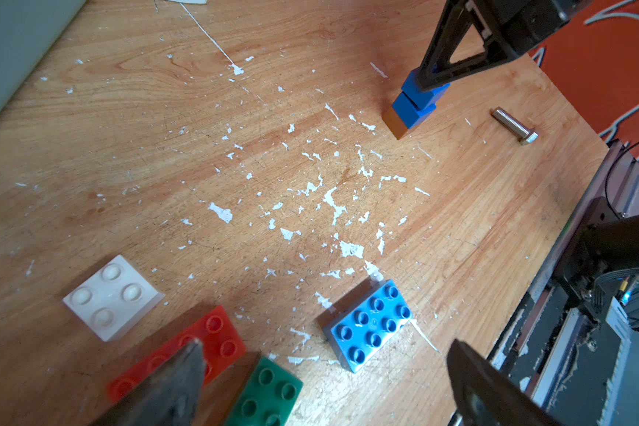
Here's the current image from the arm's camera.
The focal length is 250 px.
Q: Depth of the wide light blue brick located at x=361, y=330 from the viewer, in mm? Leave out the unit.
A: 178
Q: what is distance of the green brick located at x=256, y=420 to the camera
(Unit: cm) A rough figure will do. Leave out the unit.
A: 14
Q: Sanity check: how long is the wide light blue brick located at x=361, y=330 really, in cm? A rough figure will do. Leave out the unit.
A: 7
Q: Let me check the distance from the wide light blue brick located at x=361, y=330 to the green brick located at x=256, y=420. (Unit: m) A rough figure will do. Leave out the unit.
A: 0.08
